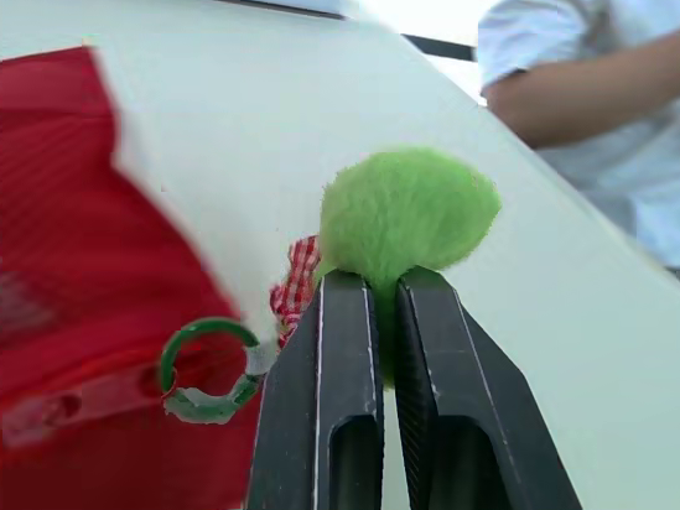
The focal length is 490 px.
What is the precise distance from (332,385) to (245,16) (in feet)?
1.334

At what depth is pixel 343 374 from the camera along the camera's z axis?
6.2 centimetres

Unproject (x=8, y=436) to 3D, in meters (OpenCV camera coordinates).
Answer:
(-0.076, 0.042, 0.107)

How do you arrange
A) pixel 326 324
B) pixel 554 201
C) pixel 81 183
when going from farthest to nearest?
pixel 554 201
pixel 81 183
pixel 326 324

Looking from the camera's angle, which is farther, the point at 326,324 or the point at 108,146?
the point at 108,146

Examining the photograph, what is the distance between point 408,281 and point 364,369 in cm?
2.4

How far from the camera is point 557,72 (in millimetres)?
511

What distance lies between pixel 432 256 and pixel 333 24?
427 mm

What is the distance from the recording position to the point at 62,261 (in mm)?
141

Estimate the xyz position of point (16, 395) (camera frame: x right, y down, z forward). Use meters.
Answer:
(-0.076, 0.033, 0.109)

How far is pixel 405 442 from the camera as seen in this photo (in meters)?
0.072

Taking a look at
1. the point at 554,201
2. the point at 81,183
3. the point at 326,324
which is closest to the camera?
the point at 326,324

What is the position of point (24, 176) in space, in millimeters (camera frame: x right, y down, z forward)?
(-109, -27, 159)

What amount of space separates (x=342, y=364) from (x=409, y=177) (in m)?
0.041

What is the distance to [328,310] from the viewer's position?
73 mm

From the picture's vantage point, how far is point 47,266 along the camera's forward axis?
13.9cm

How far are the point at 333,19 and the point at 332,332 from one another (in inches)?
17.97

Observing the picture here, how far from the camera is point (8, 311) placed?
4.97 inches

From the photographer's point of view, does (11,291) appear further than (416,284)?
Yes

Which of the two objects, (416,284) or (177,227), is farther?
(177,227)

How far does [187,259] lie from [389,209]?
0.304ft

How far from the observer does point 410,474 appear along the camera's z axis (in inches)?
2.71

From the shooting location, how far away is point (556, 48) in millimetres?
547
